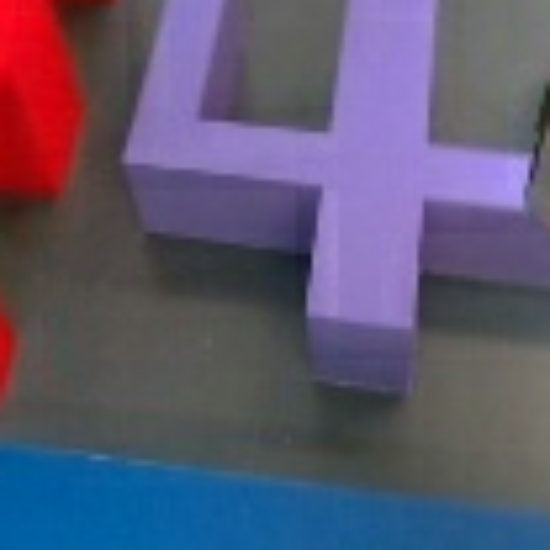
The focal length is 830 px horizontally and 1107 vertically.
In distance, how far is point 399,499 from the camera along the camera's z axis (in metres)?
0.202

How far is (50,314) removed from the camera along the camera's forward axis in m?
0.276

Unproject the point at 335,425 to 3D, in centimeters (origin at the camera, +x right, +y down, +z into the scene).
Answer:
(1.9, 3.3, 25.1)

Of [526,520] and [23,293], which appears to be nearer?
[526,520]

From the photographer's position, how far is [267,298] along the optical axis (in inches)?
10.64

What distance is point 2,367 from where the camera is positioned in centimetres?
26.7

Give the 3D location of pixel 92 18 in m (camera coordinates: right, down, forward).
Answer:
(-0.072, -0.077, 0.328)

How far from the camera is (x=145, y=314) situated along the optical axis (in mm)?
272

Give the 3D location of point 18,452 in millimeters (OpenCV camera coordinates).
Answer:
(-64, 33, 217)

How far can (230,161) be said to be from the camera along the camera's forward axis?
0.255 meters

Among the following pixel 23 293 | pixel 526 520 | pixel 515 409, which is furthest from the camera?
pixel 23 293

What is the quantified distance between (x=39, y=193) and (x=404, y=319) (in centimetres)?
13.8

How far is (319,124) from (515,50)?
7.7cm

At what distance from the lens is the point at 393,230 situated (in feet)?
0.788

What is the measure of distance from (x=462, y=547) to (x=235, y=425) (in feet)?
0.267

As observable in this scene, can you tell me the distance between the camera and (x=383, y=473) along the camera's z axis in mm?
244

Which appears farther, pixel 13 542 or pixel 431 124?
pixel 431 124

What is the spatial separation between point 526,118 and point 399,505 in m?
0.133

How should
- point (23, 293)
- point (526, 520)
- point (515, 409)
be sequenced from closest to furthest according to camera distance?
point (526, 520) → point (515, 409) → point (23, 293)

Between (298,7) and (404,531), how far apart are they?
6.84 inches

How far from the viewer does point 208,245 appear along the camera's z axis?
280 millimetres

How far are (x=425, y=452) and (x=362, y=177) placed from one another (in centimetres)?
6.3
